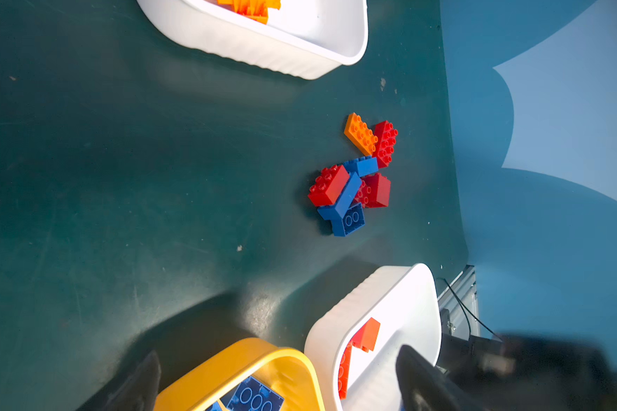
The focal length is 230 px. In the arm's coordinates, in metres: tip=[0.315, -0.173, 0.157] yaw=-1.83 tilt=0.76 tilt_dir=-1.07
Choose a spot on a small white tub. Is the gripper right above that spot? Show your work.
Small white tub: at (333, 23)
Where the gripper would land: (182, 284)
Offset right in the image ≈ 0.169 m
Offset up in the image ≈ 0.284 m
Image right, in the arm's axes = (cos(yaw), sin(yaw)) = (cos(-1.83), sin(-1.83)) = (-0.256, -0.967)
Image up, in the arm's axes = (-sin(yaw), cos(yaw)) = (0.967, -0.256)
Move = offset right × image right + offset up × image up = 0.169 × (-0.256, -0.967) + 0.284 × (0.967, -0.256) = (0.231, -0.236) m
Target = tip + move = (0.315, -0.173) + (0.231, -0.236) = (0.546, -0.409) m
Distance to move = √(0.231² + (-0.236)²) = 0.330 m
Lined up (within 0.02 m)? 0.330 ≥ 0.02, so no
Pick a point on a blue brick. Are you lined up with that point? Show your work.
Blue brick: at (333, 212)
Where the gripper would land: (182, 284)
Offset right in the image ≈ 0.173 m
Offset up in the image ≈ 0.065 m
Image right, in the arm's axes = (cos(yaw), sin(yaw)) = (cos(-1.83), sin(-1.83)) = (-0.256, -0.967)
Image up, in the arm's axes = (-sin(yaw), cos(yaw)) = (0.967, -0.256)
Move = offset right × image right + offset up × image up = 0.173 × (-0.256, -0.967) + 0.065 × (0.967, -0.256) = (0.019, -0.184) m
Target = tip + move = (0.315, -0.173) + (0.019, -0.184) = (0.334, -0.357) m
Distance to move = √(0.019² + (-0.184)²) = 0.185 m
Lined up (within 0.02 m)? 0.185 ≥ 0.02, so no
